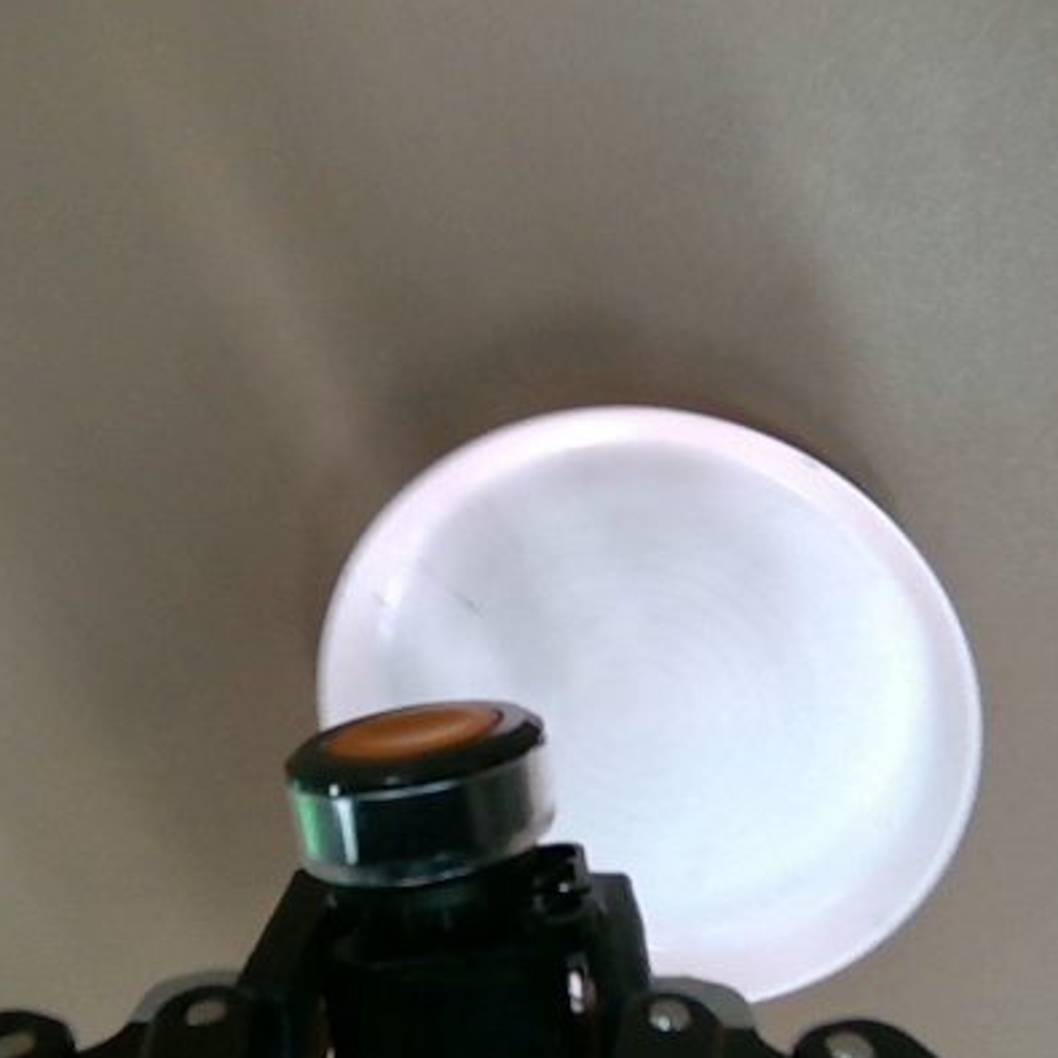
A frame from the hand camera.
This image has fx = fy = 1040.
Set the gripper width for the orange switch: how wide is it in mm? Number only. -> 33
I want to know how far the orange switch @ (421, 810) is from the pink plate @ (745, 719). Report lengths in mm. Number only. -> 183
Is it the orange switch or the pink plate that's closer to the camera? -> orange switch
